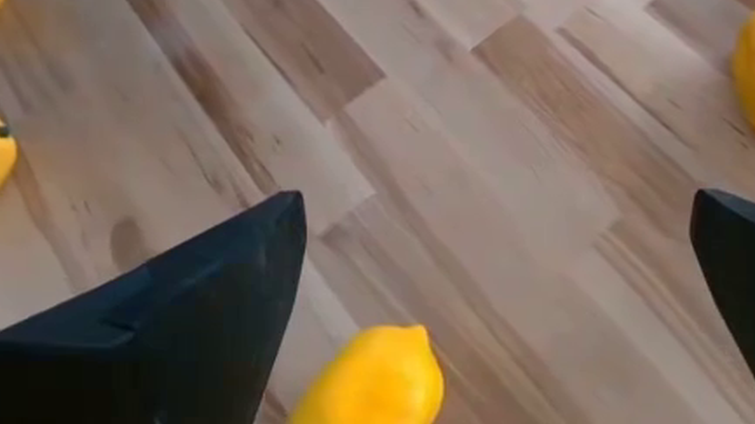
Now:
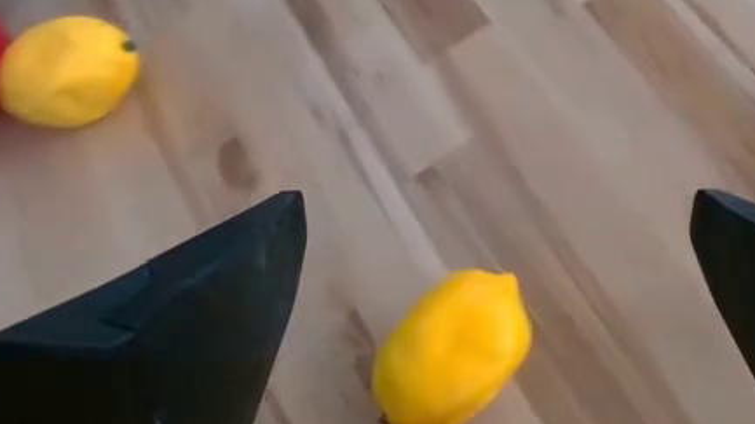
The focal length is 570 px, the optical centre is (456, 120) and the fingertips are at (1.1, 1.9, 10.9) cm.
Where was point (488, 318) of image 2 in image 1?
[399, 373]
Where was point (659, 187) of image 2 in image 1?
[562, 224]
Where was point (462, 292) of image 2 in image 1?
[372, 349]
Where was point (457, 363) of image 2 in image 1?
[367, 423]
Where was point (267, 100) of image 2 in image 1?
[161, 174]
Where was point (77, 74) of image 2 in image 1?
out of view
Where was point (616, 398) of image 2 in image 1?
out of view
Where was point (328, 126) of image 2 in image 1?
[228, 195]
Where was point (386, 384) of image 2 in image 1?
out of view
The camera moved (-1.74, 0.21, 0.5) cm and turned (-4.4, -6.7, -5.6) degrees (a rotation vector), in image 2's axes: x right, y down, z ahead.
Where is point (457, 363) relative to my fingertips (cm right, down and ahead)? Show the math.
Match in image 1: (367, 423)
Lens distortion: small
Without the rotation = (367, 423) rotated by (4.4, 6.7, 5.6) degrees = (411, 359)
Parallax in x = 411 - 457 = -46 px
Pixels from centre = 411 - 456 = -45 px
Depth = (focal length × move right - pixels from centre × move ahead) / parallax = (570 × (-1.74) - (-45) × 0.5) / (-46) = (-991.8 - (-22.5)) / (-46) = -969.3 / (-46) = 21.1 cm
Right of the camera = (x - centre x) × depth / focal length = (457 - 456) × 21.1 / 570 = 0.0 cm
Down from the camera = (y - centre y) × depth / focal length = (363 - 120) × 21.1 / 570 = 9.0 cm
Offset = (right, down, depth) - fingertips = (0.0, 9.0, 21.1) - (1.1, 1.9, 10.9) = (-1.1, 7.1, 10.2) cm
Between the fingers? no
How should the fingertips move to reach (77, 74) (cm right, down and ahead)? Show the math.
Match in image 1: out of view, so can't triangulate
Depth by eye ≈ 28.1 cm
Right of the camera ≈ -18.9 cm
Down from the camera ≈ -2.3 cm
Offset = (right, down, depth) - fingertips = (-18.9, -2.3, 28.1) - (1.1, 1.9, 10.9) = (-20.0, -4.2, 17.2) cm
Between the fingers? no
